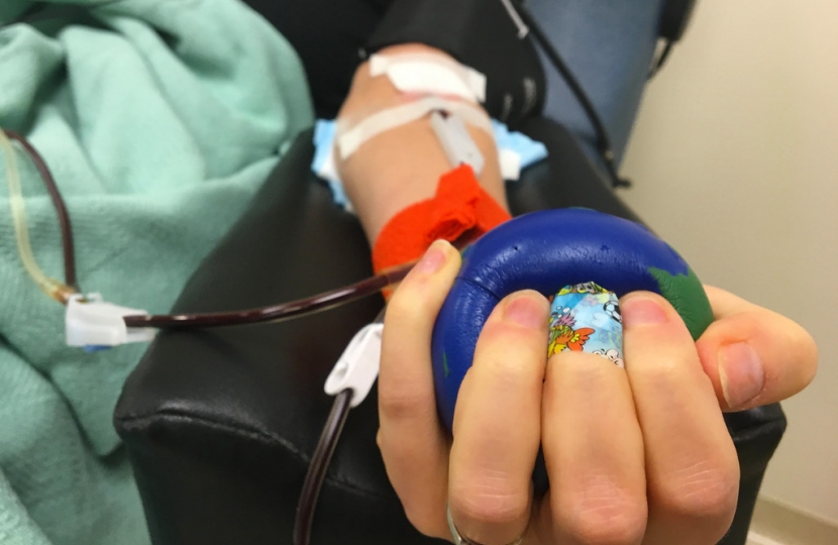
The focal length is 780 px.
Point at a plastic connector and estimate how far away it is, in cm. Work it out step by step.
Position in the image: (100, 323)
Edge pixels: (65, 316), (153, 334)
Apparent size = sqrt((153 - 65)^2 + (334 - 316)^2) = 90 px
True size: about 3.7 cm
Distance = focal length * true size / apparent size = 780 * 3.7 / 90 = 32.1 cm
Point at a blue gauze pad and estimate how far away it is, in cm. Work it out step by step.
Position in the image: (505, 139)
Edge pixels: (311, 161), (545, 149)
Apparent size = sqrt((545 - 311)^2 + (161 - 149)^2) = 234 px
True size: about 13.6 cm
Distance = focal length * true size / apparent size = 780 * 13.6 / 234 = 45.3 cm
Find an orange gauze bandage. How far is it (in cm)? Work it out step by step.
Position in the image: (437, 219)
Edge pixels: (373, 255), (487, 193)
Apparent size = sqrt((487 - 373)^2 + (255 - 193)^2) = 130 px
True size: about 5.6 cm
Distance = focal length * true size / apparent size = 780 * 5.6 / 130 = 33.6 cm
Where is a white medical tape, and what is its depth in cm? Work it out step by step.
Position in the image: (405, 117)
Edge pixels: (336, 133), (476, 107)
Apparent size = sqrt((476 - 336)^2 + (133 - 107)^2) = 142 px
True size: about 7.4 cm
Distance = focal length * true size / apparent size = 780 * 7.4 / 142 = 40.6 cm
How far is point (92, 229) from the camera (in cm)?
35.0
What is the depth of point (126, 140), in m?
0.394
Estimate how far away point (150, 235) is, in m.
0.370
